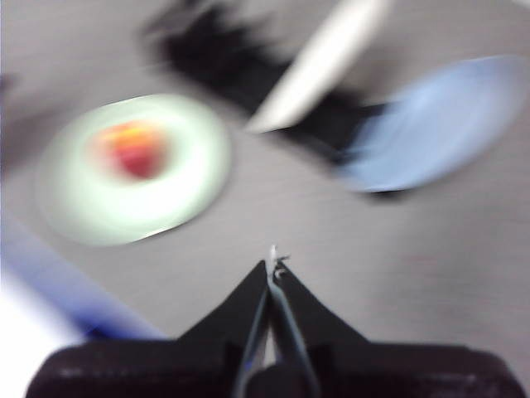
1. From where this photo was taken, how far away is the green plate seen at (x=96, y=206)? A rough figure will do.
0.47 m
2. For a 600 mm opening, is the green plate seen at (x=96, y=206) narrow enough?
Yes
